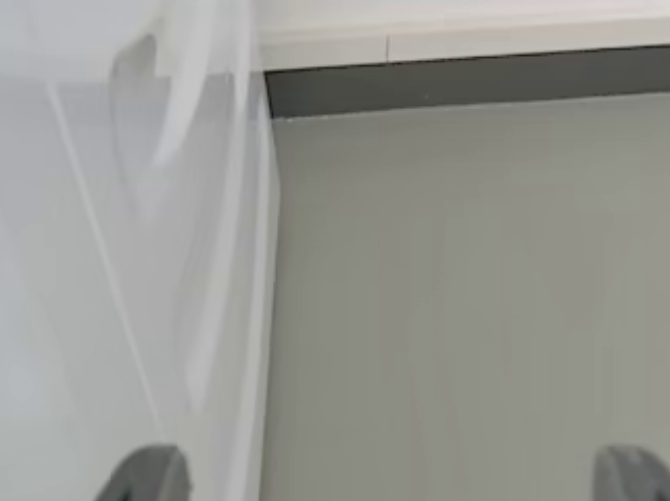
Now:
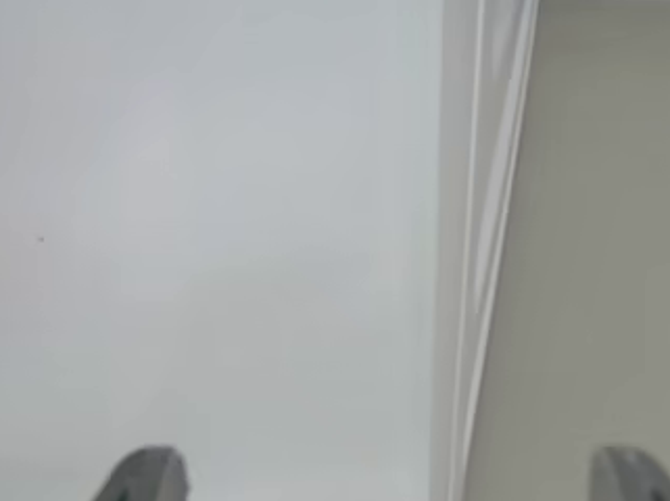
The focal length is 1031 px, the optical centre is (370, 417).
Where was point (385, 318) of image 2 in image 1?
[52, 426]
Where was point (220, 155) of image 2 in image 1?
out of view
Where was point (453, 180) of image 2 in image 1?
[76, 312]
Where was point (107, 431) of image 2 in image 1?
out of view
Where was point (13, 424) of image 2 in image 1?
out of view
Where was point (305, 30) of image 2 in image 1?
out of view
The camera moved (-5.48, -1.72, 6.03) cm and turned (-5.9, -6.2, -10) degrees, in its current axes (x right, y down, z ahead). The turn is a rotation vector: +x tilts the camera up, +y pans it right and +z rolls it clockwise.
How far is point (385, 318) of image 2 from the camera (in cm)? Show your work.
Match in image 1: (52, 426)
Lens distortion: small
With the camera's turn undone = (52, 426) rotated by (5.9, 6.2, 10) degrees = (181, 276)
Shift in x = 181 - 385 = -204 px
Pixels from centre = 181 - 370 = -189 px
Depth = (focal length * move right - pixels from centre * move ahead) / shift = (1031 * (-5.48) - (-189) * 6.03) / (-204) = (-5649.88 - (-1139.67)) / (-204) = -4510.21 / (-204) = 22.1 cm
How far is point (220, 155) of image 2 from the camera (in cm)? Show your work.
Match in image 1: out of view, so can't triangulate
Estimated depth: about 19.1 cm
